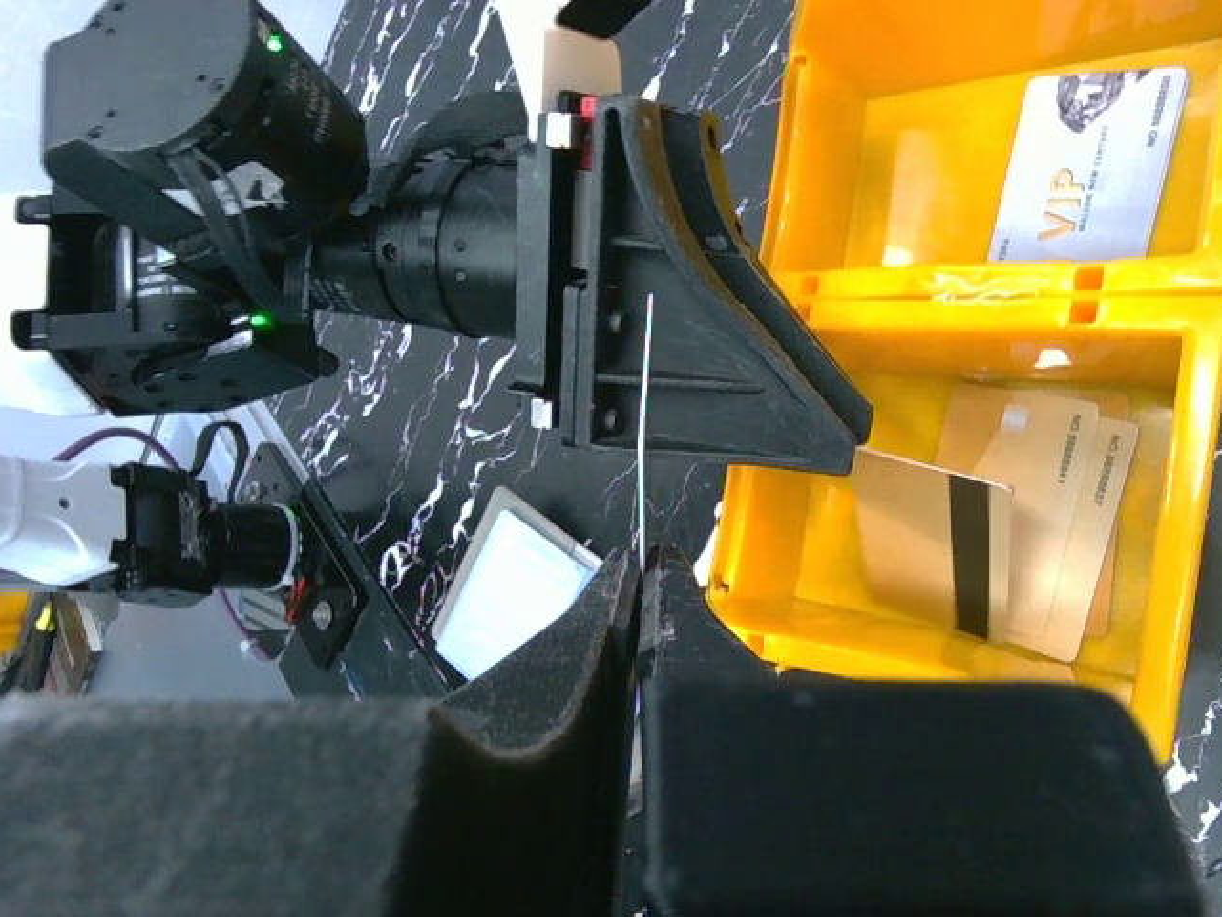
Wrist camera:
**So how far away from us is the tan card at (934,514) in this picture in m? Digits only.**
0.281

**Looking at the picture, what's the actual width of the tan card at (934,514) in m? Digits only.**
0.052

